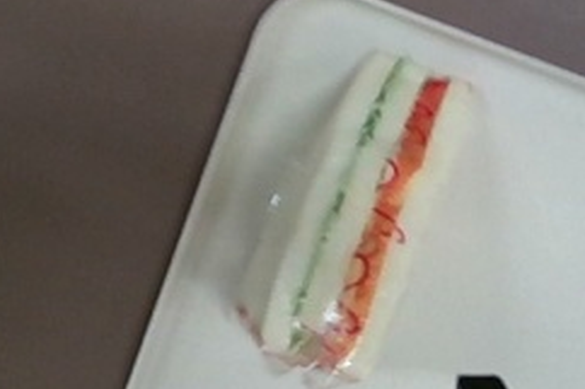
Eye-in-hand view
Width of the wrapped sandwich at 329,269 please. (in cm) ~5.4 centimeters
